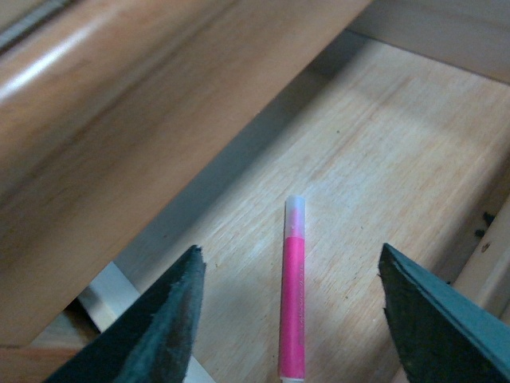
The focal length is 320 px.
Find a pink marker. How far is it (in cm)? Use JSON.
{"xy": [292, 278], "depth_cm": 23.3}
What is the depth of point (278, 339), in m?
0.22
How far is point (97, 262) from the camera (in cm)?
13.9
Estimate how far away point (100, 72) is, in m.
0.08
